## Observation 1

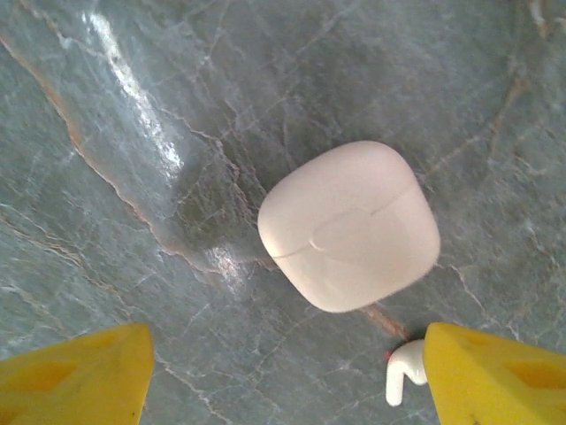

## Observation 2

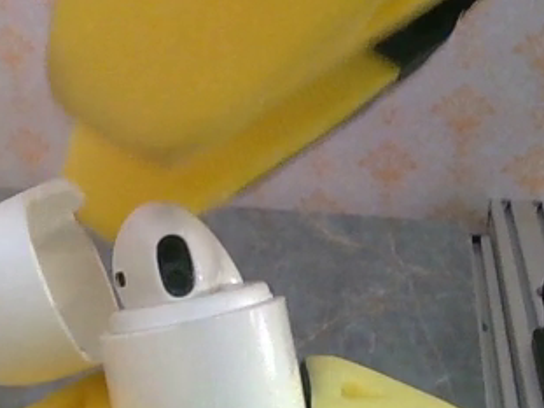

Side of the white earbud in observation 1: right.
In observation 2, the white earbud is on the left.
